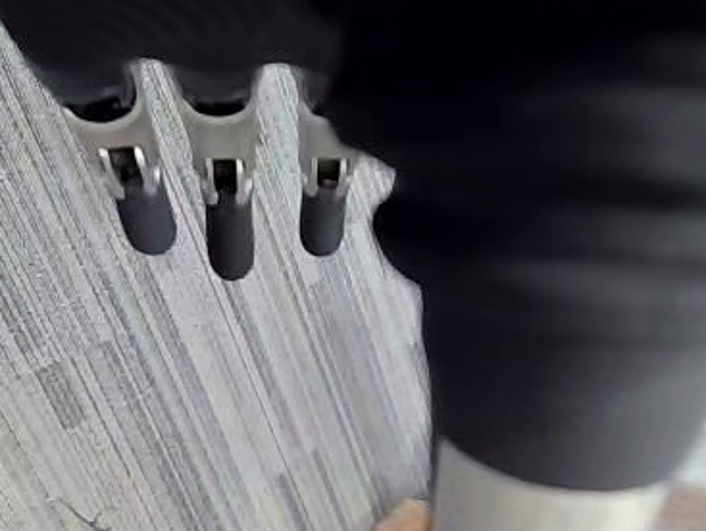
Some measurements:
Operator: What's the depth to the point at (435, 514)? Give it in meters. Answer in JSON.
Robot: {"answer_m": 0.070}
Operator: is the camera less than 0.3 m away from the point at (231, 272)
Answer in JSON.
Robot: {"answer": true}
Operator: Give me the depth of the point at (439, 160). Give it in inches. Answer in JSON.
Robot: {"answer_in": 2.3}
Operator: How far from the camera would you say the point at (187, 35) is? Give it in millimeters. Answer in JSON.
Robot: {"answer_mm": 76}
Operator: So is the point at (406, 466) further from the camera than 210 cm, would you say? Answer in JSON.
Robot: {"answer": false}
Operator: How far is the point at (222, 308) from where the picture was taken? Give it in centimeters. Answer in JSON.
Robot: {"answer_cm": 78.4}
